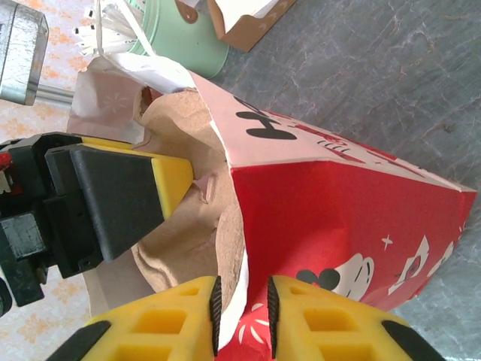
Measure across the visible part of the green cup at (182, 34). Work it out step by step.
Real size ≈ 15.1 cm
Edge pixels: (144, 15), (226, 56)
Apparent size = sqrt((226 - 144)^2 + (56 - 15)^2) = 92 px
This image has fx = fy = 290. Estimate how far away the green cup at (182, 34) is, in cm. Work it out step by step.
Depth = focal length * real size / apparent size = 290 * 15.1 / 92 = 47.6 cm
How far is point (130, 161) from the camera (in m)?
0.146
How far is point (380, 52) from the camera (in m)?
0.314
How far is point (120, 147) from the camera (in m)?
0.192
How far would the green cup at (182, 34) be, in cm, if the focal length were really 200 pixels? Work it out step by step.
Depth = focal length * real size / apparent size = 200 * 15.1 / 92 = 32.8 cm
